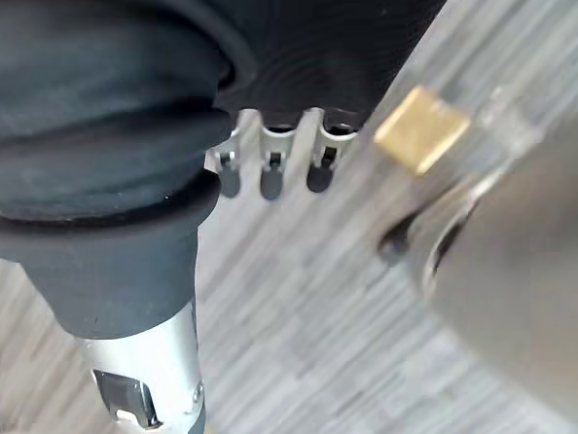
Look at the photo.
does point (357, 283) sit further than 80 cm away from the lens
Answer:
No
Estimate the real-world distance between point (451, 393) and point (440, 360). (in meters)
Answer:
0.068 m or so.
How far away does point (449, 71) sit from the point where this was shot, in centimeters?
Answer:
Close to 56.6 cm.
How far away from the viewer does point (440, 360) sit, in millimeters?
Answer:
I'd estimate 572 mm.
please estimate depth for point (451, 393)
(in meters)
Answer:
Roughly 0.568 m.
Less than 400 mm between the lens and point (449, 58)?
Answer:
No
